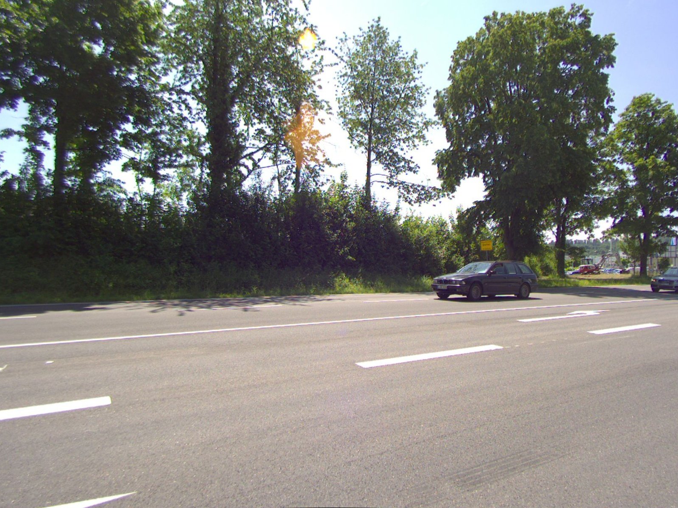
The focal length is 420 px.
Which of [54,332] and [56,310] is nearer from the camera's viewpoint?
[54,332]

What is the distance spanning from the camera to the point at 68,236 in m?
16.5

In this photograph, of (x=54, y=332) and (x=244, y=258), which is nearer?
(x=54, y=332)

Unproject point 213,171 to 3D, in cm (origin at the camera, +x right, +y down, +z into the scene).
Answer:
(-663, -420, 2202)

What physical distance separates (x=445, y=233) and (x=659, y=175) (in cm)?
3074

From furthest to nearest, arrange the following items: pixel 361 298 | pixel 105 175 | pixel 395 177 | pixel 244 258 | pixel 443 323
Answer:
1. pixel 395 177
2. pixel 244 258
3. pixel 105 175
4. pixel 361 298
5. pixel 443 323

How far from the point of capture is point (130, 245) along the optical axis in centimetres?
1792

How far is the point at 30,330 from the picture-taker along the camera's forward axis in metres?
7.25

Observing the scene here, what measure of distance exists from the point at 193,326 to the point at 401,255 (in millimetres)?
21191

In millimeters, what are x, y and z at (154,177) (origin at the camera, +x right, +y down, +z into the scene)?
(-9190, -3679, 20721)

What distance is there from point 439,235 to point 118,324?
86.8ft

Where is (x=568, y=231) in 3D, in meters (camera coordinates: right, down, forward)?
(24.31, -2.29, 44.54)

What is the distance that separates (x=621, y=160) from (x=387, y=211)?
1054 inches

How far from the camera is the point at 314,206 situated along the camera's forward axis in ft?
77.8

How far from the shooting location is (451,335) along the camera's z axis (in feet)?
25.5

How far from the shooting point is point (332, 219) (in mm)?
24981

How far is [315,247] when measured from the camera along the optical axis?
77.2 feet

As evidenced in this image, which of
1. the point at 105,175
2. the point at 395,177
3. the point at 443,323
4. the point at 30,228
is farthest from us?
the point at 395,177

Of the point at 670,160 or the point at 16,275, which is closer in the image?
the point at 16,275

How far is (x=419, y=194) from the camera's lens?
25.3 meters

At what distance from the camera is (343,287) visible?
19111 mm

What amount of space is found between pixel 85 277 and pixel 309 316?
35.8ft

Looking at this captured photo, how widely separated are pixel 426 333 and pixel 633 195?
1589 inches
